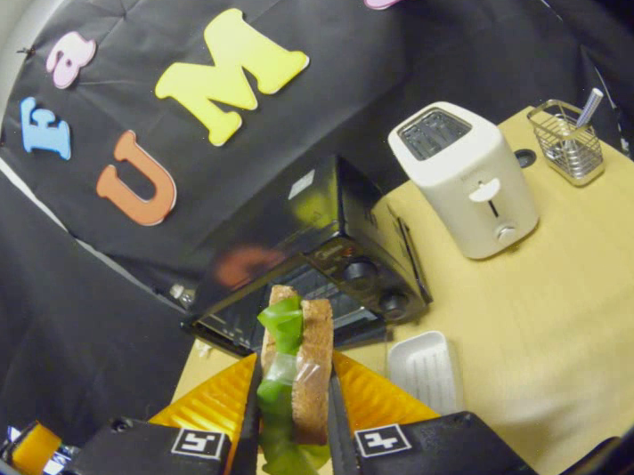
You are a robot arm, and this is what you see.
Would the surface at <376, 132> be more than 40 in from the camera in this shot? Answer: no
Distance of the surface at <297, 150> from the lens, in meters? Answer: 0.653 m
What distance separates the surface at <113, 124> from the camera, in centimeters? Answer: 63.8 cm
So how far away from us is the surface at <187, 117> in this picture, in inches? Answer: 24.9 in
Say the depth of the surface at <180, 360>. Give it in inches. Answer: 33.8 in
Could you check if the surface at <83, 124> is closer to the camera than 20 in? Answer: no
